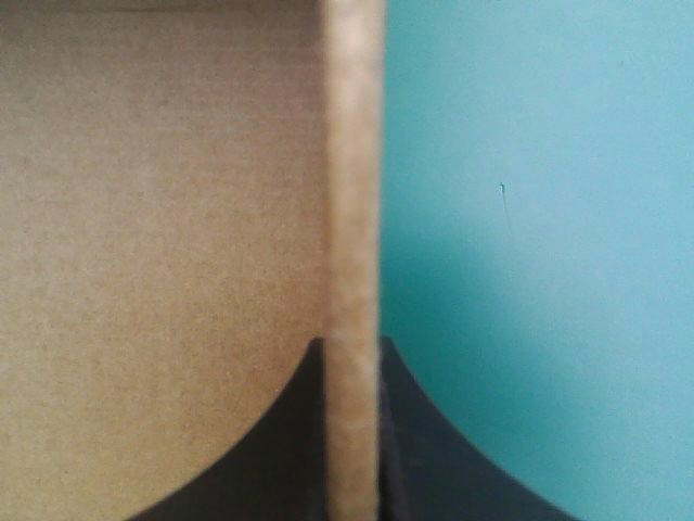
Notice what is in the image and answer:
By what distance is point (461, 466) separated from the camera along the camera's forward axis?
7.2cm

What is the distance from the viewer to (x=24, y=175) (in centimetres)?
15.8

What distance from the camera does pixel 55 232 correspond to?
160mm

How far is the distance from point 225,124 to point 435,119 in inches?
7.01

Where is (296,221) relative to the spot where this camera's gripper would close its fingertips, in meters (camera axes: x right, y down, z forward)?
(-0.016, -0.036, 0.033)

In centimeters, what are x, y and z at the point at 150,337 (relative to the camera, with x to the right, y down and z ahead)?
(-6.0, 3.1, 16.4)

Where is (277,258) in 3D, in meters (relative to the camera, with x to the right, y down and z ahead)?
(-0.020, 0.007, 0.158)

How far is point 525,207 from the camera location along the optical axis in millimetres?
280

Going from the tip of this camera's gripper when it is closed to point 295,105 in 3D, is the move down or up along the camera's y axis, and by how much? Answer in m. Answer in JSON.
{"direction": "up", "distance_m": 0.068}

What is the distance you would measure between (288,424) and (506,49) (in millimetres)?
274

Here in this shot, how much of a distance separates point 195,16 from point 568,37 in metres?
0.22

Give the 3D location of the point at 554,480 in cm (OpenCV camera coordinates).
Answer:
(9.7, 11.4, 25.2)

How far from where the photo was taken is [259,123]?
0.494 feet

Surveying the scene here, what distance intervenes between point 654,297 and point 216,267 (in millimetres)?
209

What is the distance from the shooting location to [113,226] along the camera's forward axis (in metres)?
0.16

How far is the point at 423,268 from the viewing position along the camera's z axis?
0.29m

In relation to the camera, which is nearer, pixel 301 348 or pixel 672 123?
pixel 301 348

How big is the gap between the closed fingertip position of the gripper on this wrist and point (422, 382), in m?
0.17

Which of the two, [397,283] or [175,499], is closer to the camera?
[175,499]

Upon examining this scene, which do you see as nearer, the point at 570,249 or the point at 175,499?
the point at 175,499

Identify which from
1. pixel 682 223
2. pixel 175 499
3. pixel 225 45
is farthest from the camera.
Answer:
pixel 682 223

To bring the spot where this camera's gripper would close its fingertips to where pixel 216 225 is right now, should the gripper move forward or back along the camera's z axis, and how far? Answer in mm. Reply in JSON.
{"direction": "forward", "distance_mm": 34}

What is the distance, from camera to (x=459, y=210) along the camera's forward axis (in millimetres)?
290

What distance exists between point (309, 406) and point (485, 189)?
0.728 ft

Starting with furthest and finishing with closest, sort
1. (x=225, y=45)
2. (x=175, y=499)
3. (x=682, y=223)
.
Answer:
(x=682, y=223)
(x=225, y=45)
(x=175, y=499)

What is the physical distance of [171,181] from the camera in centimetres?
15.5

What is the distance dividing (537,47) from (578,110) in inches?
1.70
